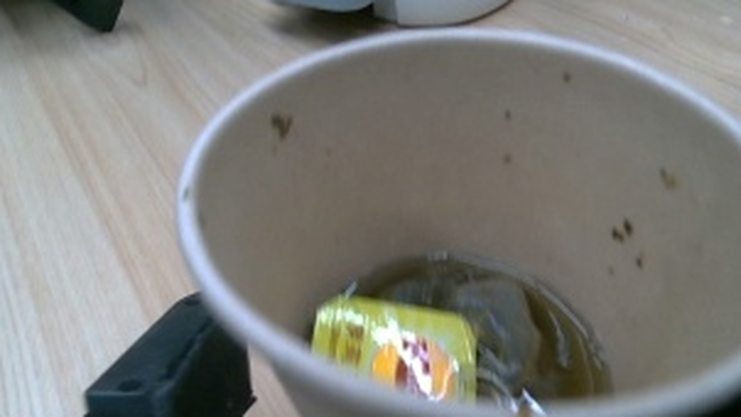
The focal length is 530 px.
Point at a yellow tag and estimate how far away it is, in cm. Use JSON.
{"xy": [406, 344], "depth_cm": 9.8}
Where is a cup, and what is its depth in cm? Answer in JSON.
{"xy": [504, 145], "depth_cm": 9.7}
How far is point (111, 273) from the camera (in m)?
0.166
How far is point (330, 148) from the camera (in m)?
0.092
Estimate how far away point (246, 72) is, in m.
0.248
